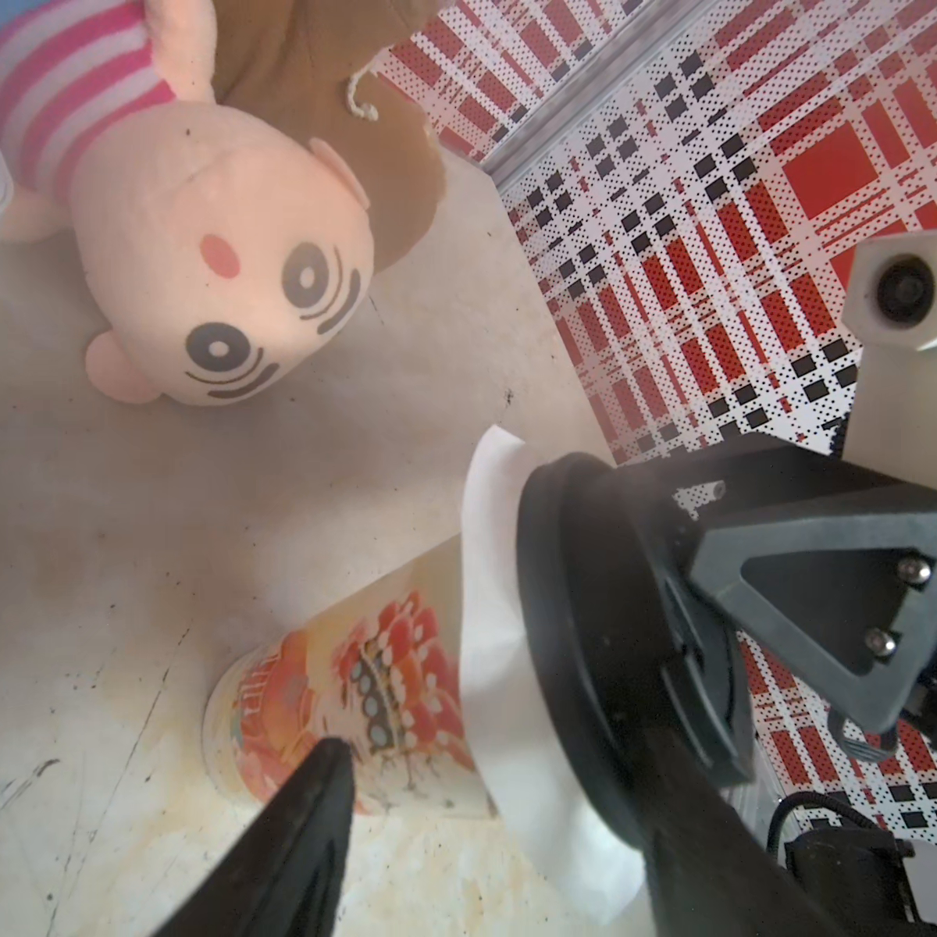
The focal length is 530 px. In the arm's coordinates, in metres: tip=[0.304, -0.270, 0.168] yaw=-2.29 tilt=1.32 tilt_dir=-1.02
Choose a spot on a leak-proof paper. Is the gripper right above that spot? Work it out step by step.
Leak-proof paper: pixel (499, 641)
Spot straight below the gripper: (134, 846)
Error right in the image ≈ 0.000 m
Error up in the image ≈ 0.020 m
Image right, in the arm's axes = (cos(yaw), sin(yaw)) = (cos(-2.29), sin(-2.29)) = (-0.659, -0.752)
Image up, in the arm's axes = (-sin(yaw), cos(yaw)) = (0.752, -0.659)
Move = error right * image right + error up * image up = 0.000 * (-0.659, -0.752) + 0.020 * (0.752, -0.659) = (0.015, -0.013) m
Goal = tip + move = (0.304, -0.270) + (0.015, -0.013) = (0.319, -0.283) m
Length of the move = sqrt(0.015^2 + (-0.013)^2) = 0.01985 m
Lined up (within 0.02 m)? 0.01985 < 0.02, so yes
